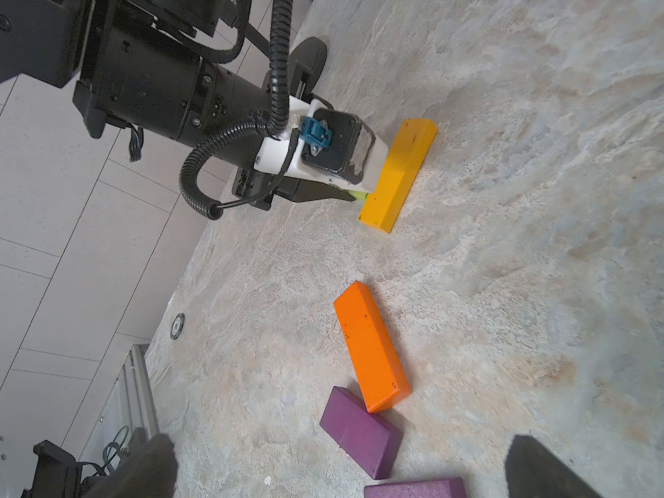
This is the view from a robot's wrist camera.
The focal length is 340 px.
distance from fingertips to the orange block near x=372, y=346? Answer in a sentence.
Distance from the claw tips to the orange block near x=372, y=346 is estimated at 15.0 centimeters.
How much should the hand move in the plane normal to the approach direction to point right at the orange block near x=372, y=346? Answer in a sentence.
The alignment correction needed for the orange block near x=372, y=346 in the gripper's own frame is 2.1 centimeters right and 7.6 centimeters down.
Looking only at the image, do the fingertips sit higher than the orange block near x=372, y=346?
No.
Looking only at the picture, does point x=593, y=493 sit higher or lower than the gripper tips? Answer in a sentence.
In the picture, point x=593, y=493 appears lower than the gripper tips.
